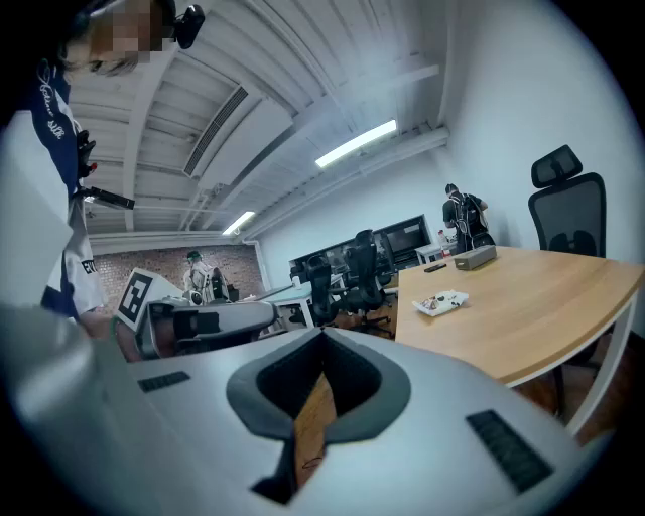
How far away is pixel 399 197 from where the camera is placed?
9.325 feet

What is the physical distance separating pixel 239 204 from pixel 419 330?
3902mm

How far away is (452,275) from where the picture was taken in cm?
65.2

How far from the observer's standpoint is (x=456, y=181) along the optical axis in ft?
6.629

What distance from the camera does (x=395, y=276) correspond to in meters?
3.138

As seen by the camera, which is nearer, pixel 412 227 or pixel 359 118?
pixel 359 118

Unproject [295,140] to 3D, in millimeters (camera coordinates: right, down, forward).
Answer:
(-351, -1565, 1759)

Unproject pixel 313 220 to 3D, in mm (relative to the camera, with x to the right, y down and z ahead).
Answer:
(-203, -934, 3875)

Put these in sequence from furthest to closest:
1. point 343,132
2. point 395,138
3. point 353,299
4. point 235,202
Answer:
point 235,202
point 395,138
point 343,132
point 353,299

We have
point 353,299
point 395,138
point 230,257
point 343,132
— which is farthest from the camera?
point 230,257

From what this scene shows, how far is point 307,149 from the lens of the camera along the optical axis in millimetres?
2357

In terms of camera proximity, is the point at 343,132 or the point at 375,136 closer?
the point at 375,136

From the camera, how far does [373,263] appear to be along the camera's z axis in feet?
5.341

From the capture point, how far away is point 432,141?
1.877 m

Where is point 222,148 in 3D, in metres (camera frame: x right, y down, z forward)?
(-1.154, -1.249, 1.364)

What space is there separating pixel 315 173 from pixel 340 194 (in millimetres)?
733

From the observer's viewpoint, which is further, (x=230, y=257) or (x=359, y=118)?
(x=230, y=257)

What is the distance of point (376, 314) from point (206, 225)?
4.078 meters

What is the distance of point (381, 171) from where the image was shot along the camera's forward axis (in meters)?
2.936

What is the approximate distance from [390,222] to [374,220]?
349 mm

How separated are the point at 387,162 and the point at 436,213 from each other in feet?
4.483

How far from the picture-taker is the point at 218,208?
2.624 metres

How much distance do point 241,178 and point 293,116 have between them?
126.0 cm
